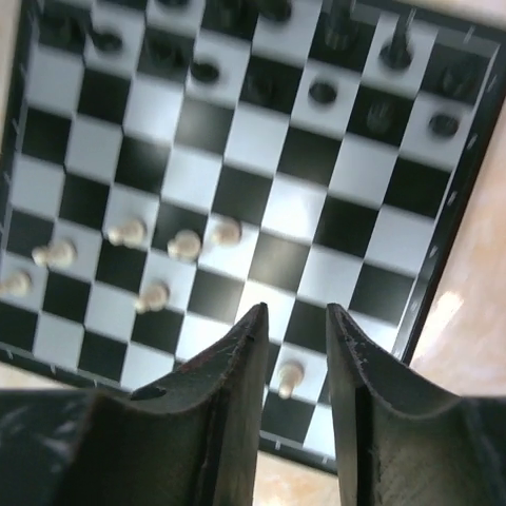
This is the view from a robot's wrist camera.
(1) Supposing the image were spun a quarter turn four times, would the white pawn at (16, 285) lie to the left or right of the black pawn at (323, 92)?
[A] left
[B] right
Solution: A
(2) With the camera turned upside down around its lens axis, which side of the white pawn at (16, 285) would the black pawn at (323, 92) be on, left or right?
[A] left
[B] right
Solution: A
